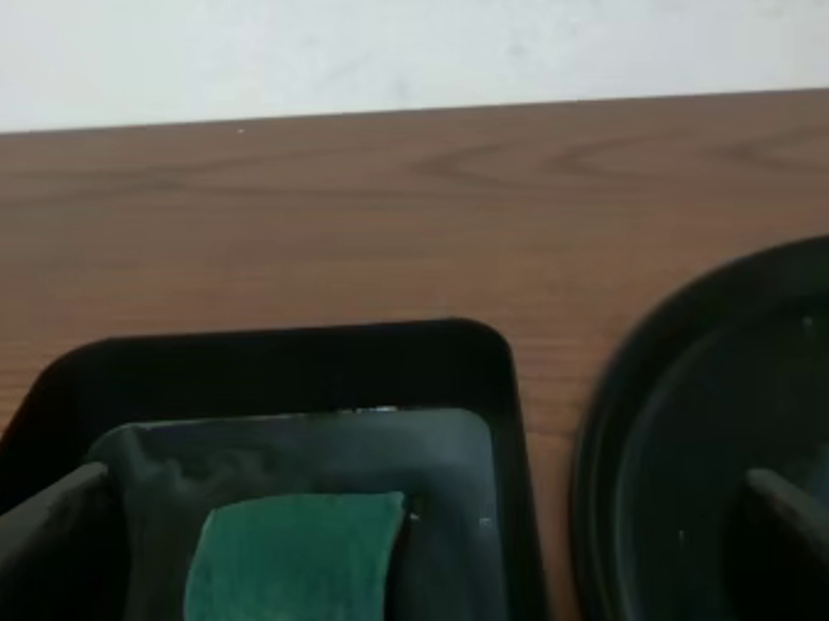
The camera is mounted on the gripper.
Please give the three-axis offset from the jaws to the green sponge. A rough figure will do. 4 centimetres to the left / 13 centimetres down / 10 centimetres forward
